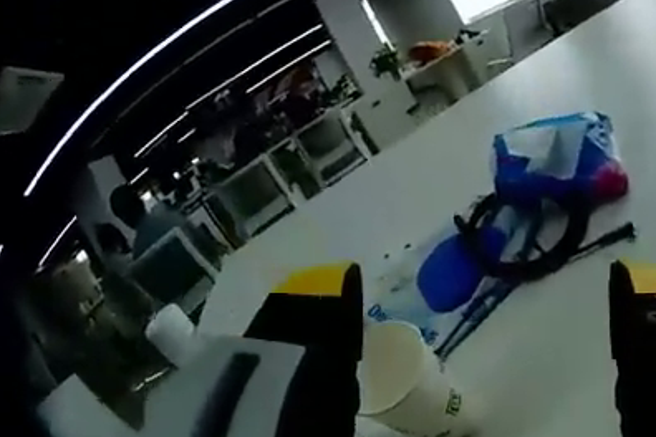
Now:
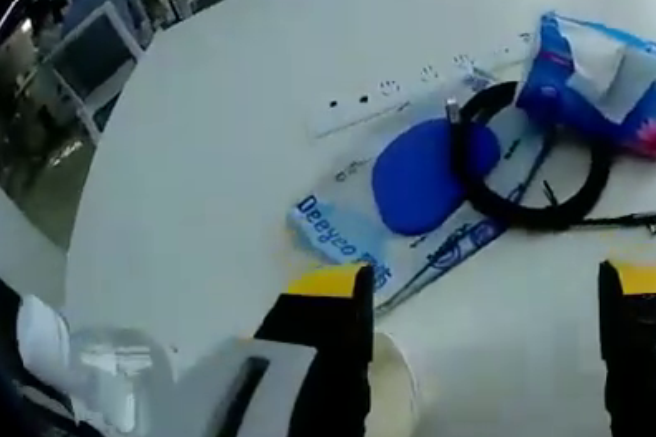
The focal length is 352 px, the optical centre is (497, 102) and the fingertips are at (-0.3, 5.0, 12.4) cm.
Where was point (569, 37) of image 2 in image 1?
[508, 139]
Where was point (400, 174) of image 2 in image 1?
[436, 274]
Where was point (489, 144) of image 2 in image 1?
[497, 236]
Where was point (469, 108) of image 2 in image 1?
[473, 219]
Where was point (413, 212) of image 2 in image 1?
[449, 293]
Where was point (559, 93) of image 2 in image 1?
[522, 178]
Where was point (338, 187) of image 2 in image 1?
[395, 296]
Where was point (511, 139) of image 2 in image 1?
[510, 227]
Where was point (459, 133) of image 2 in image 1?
[471, 236]
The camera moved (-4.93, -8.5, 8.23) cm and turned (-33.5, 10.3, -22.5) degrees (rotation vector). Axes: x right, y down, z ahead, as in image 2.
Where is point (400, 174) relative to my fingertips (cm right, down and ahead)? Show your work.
Match in image 1: (436, 274)
Lens distortion: too large to triangulate
Estimated depth ~ 25.7 cm
Right of the camera ~ -7.4 cm
Down from the camera ~ 5.5 cm
Offset = (right, down, depth) - fingertips = (-7.4, 5.5, 25.7) - (-0.3, 5.0, 12.4) = (-7.1, 0.5, 13.3) cm
Is that point where the fingertips would close? no
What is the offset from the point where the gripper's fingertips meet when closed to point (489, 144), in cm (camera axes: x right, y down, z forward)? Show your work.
Match in image 1: (497, 236)
Lens distortion: too large to triangulate
Estimated depth ~ 27.7 cm
Right of the camera = (x - centre x) * depth / focal length = (489 - 497) * 27.7 / 352 = -0.6 cm
Down from the camera = (y - centre y) * depth / focal length = (144 - 102) * 27.7 / 352 = 3.3 cm
Offset = (right, down, depth) - fingertips = (-0.6, 3.3, 27.7) - (-0.3, 5.0, 12.4) = (-0.3, -1.7, 15.3) cm
Is that point where the fingertips would close? no
